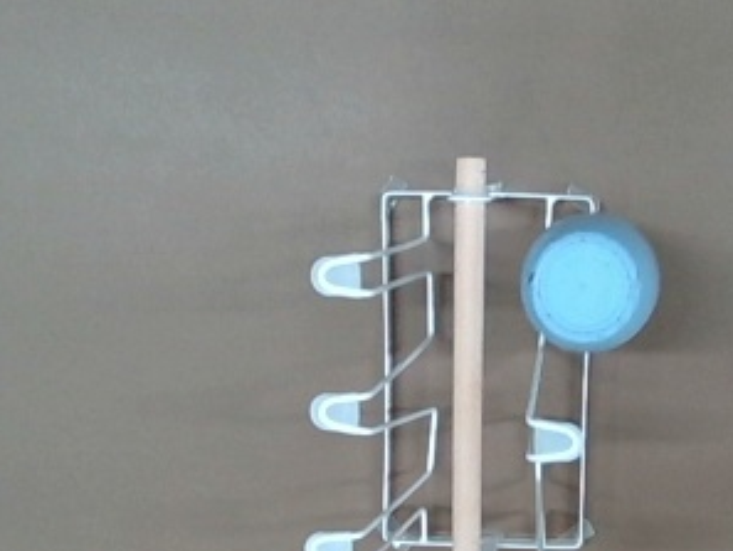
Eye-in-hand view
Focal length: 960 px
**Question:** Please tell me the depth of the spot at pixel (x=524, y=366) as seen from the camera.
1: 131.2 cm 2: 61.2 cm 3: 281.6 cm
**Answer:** 2

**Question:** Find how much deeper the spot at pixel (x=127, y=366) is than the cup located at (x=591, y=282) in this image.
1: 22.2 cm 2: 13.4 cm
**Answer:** 1

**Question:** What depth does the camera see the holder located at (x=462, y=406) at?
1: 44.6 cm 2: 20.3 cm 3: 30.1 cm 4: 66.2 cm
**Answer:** 1

